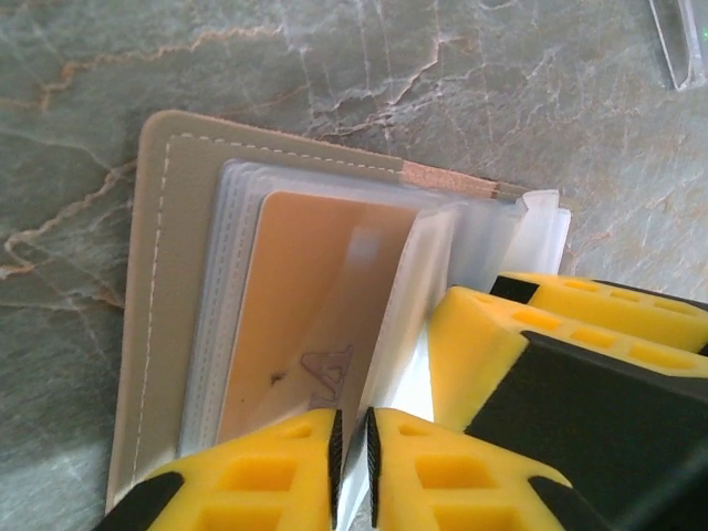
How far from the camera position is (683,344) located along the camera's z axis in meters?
0.11

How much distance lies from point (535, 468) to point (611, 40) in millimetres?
146

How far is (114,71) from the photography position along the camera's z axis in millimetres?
66

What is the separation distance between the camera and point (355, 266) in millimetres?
100

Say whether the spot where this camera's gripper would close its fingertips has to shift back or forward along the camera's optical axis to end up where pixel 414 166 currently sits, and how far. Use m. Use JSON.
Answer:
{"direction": "forward", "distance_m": 0.017}

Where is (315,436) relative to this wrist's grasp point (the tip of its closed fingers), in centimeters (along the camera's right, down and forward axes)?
(-0.7, -0.5, -1.8)

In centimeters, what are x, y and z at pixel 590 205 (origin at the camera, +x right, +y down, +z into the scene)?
(10.2, -2.6, 18.2)

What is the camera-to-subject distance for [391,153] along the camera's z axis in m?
0.11

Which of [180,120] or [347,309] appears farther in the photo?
[347,309]

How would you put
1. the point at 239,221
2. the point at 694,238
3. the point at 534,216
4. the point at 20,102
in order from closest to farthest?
1. the point at 20,102
2. the point at 239,221
3. the point at 534,216
4. the point at 694,238

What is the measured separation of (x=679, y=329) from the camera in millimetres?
111

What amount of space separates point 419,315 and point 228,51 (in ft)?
0.26

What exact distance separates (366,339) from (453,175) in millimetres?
51

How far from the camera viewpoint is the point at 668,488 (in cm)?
7.3

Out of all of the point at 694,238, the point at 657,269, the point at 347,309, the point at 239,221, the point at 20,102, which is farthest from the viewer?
the point at 694,238

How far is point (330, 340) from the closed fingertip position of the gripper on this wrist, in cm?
2.1

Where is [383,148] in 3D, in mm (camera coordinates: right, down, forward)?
(8, -28, 104)

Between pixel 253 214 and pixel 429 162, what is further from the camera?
pixel 429 162

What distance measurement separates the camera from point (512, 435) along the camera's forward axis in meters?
0.09

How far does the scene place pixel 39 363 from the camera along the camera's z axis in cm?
7.5

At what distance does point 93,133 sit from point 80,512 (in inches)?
3.10

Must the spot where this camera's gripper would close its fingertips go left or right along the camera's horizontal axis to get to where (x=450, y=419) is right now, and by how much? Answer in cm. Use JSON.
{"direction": "right", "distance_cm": 2.2}

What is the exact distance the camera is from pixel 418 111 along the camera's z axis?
0.347 ft

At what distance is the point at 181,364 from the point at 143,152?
0.141 feet

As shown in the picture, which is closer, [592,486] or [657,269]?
[592,486]

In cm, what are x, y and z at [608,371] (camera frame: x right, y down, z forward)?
(4.7, 1.9, 7.7)

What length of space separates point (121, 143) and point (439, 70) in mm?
74
